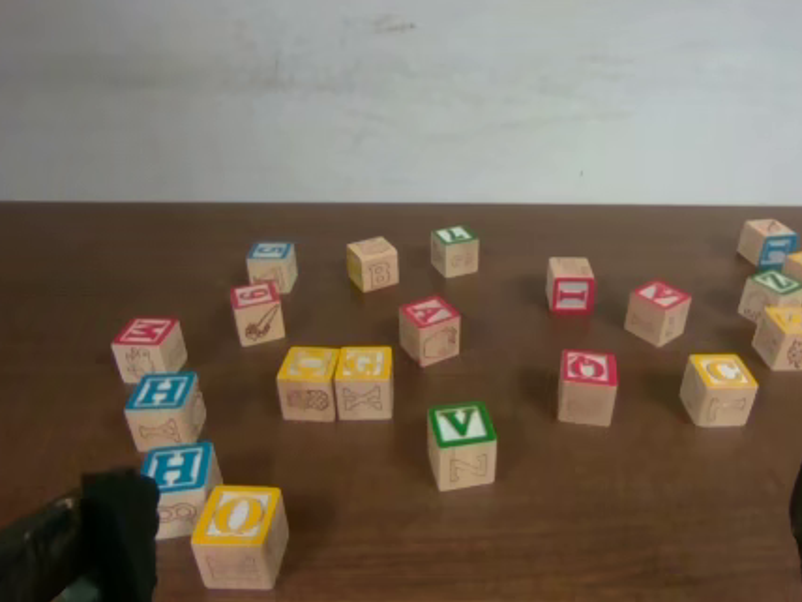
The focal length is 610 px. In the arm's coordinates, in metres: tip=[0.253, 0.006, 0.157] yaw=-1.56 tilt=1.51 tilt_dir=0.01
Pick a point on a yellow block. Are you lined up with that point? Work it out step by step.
Yellow block: at (718, 389)
Going straight down, the gripper lands: below the image
Offset right in the image ≈ 0.149 m
Offset up in the image ≈ 0.199 m
Image right, in the arm's axes = (cos(yaw), sin(yaw)) = (cos(-1.56), sin(-1.56)) = (0.011, -1.000)
Image up, in the arm's axes = (-sin(yaw), cos(yaw)) = (1.000, 0.011)
Move = offset right × image right + offset up × image up = 0.149 × (0.011, -1.000) + 0.199 × (1.000, 0.011) = (0.201, -0.147) m
New position = tip + move = (0.253, 0.006) + (0.201, -0.147) = (0.454, -0.141) m
Length of the move = √(0.201² + (-0.147)²) = 0.249 m
Lined up (within 0.02 m)? 0.249 ≥ 0.02, so no
